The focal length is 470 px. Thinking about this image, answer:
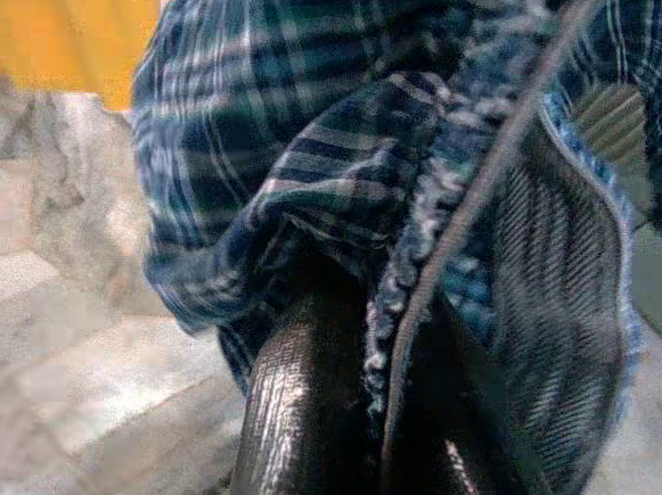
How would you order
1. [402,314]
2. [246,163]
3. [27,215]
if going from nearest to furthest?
[402,314], [246,163], [27,215]

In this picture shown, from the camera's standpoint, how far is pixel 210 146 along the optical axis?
0.309 feet

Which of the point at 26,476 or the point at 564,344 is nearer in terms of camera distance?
the point at 564,344

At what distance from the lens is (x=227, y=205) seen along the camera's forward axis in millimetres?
98

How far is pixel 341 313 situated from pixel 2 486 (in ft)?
2.563

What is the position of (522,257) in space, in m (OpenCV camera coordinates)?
(0.046, 0.002, 0.111)

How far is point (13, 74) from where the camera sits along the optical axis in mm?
755

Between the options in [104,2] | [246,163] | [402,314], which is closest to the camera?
[402,314]

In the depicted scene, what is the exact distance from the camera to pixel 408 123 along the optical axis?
0.066 m

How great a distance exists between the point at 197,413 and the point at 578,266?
0.712 meters

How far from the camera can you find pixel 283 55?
8.0cm

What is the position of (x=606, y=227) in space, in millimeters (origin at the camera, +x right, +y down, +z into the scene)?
(59, -4, 99)

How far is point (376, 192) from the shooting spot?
65 mm

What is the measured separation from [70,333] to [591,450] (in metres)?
0.811

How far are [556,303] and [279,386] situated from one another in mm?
74

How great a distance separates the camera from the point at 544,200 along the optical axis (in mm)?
104

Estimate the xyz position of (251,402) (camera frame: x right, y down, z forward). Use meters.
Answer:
(-0.010, 0.020, 0.061)

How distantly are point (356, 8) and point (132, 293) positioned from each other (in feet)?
2.647

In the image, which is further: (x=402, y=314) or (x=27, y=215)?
(x=27, y=215)

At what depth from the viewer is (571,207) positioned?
10.1 cm

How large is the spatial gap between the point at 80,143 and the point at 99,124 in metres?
0.061

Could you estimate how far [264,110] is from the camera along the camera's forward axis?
0.283 ft

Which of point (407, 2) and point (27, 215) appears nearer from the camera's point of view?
point (407, 2)
